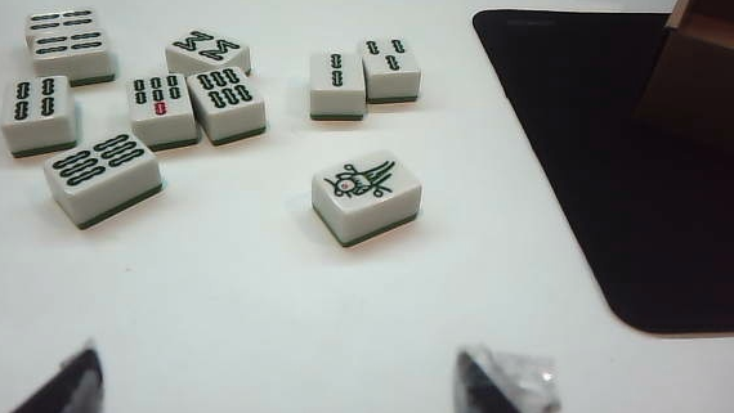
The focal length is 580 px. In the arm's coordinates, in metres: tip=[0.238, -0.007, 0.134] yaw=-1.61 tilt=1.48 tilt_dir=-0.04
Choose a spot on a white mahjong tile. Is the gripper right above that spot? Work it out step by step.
White mahjong tile: at (368, 193)
Spot straight below the gripper: below the picture
Offset right in the picture ≈ 0.024 m
Offset up in the picture ≈ 0.150 m
Picture right, in the arm's axes = (cos(yaw), sin(yaw)) = (cos(-1.61), sin(-1.61)) = (-0.039, -0.999)
Picture up, in the arm's axes = (-sin(yaw), cos(yaw)) = (0.999, -0.039)
Move = offset right * picture right + offset up * picture up = 0.024 * (-0.039, -0.999) + 0.150 * (0.999, -0.039) = (0.149, -0.030) m
Target = tip + move = (0.238, -0.007) + (0.149, -0.030) = (0.387, -0.037) m
Length of the move = sqrt(0.149^2 + (-0.030)^2) = 0.152 m
Lined up (within 0.02 m)? 0.152 >= 0.02, so no
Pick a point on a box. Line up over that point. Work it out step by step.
Box: at (689, 90)
Spot straight below the gripper: below the picture
Offset right in the picture ≈ 0.203 m
Offset up in the picture ≈ 0.228 m
Picture right, in the arm's axes = (cos(yaw), sin(yaw)) = (cos(-1.61), sin(-1.61)) = (-0.039, -0.999)
Picture up, in the arm's axes = (-sin(yaw), cos(yaw)) = (0.999, -0.039)
Move = offset right * picture right + offset up * picture up = 0.203 * (-0.039, -0.999) + 0.228 * (0.999, -0.039) = (0.220, -0.212) m
Target = tip + move = (0.238, -0.007) + (0.220, -0.212) = (0.458, -0.219) m
Length of the move = sqrt(0.220^2 + (-0.212)^2) = 0.306 m
Lined up before the move (within 0.02 m)? 0.306 >= 0.02, so no
